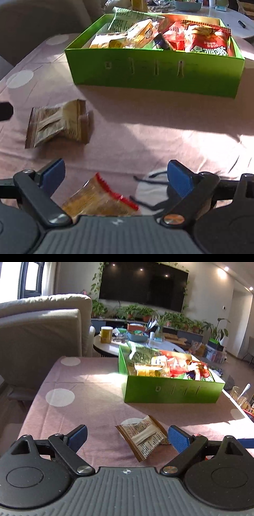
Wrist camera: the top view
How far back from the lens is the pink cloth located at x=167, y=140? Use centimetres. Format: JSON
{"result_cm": 23.5}
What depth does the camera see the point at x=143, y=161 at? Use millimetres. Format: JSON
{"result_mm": 218}
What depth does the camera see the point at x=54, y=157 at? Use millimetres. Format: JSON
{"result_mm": 229}
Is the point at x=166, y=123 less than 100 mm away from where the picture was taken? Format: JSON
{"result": false}
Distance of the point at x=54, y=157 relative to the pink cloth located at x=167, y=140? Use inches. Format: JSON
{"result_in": 5.5}
